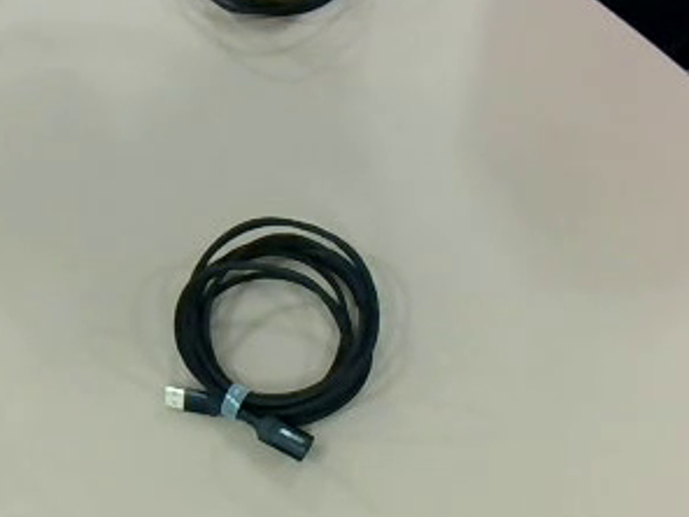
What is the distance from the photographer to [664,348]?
20.61 inches

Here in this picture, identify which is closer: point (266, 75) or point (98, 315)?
point (98, 315)

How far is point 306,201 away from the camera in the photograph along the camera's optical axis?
56.1 cm

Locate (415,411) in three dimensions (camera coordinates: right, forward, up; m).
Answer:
(0.044, 0.508, -0.091)

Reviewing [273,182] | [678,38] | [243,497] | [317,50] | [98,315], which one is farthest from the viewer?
[678,38]

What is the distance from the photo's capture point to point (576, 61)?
60.4cm

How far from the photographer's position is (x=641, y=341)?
0.525 metres

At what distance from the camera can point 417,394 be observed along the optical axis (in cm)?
51.2

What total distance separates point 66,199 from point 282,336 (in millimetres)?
181

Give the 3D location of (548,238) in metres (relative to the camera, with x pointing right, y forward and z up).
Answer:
(0.134, 0.551, 0.014)

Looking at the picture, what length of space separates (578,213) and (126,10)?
0.365 metres

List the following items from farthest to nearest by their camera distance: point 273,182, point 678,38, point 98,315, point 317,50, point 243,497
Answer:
point 678,38 → point 317,50 → point 273,182 → point 98,315 → point 243,497

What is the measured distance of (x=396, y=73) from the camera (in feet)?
1.966

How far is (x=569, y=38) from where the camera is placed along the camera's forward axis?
612 mm

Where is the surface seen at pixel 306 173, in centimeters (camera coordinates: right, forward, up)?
(-2.5, 56.9, 5.7)

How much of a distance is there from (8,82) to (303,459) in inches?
14.13

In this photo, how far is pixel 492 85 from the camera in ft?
1.955

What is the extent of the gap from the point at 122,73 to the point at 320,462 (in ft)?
1.036

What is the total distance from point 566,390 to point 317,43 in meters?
0.300

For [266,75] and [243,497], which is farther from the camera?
[266,75]

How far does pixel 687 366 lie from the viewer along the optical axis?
0.519 m

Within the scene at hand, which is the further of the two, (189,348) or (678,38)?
(678,38)

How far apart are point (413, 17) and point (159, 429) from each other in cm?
34.8
